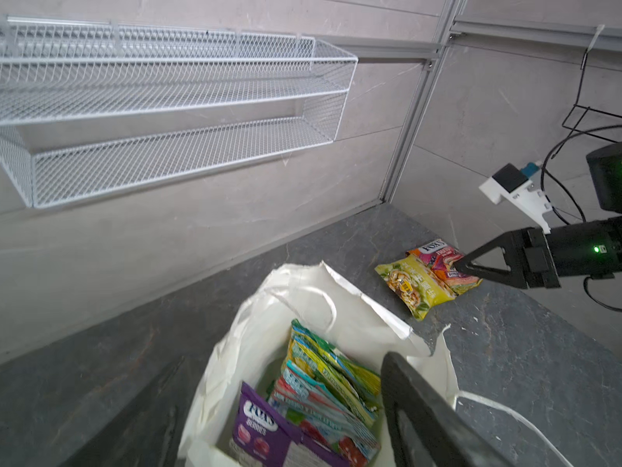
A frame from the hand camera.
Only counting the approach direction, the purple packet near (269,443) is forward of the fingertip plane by 0.092 m.
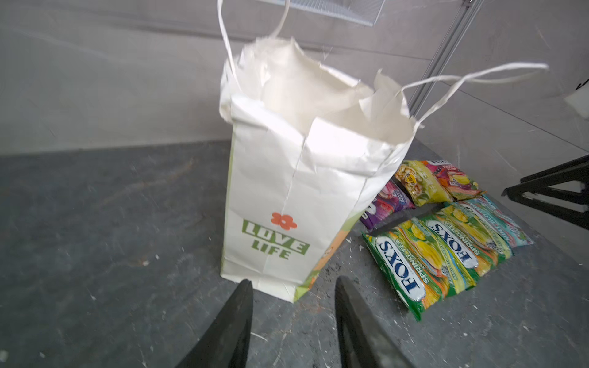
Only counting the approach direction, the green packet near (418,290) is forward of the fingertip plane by 0.136 m.
